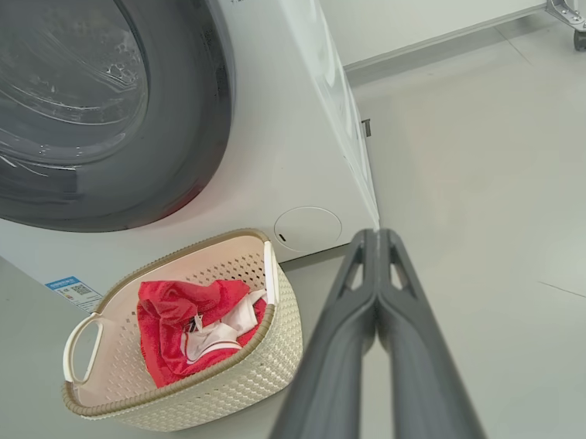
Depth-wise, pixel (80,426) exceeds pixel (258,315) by 11.0 cm.
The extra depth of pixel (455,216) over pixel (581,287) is 19.1 cm.
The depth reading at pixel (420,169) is 76.0 cm.
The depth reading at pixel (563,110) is 70.9 cm.
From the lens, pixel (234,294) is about 56.2 cm away.
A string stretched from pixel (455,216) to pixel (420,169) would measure 15.1 cm.
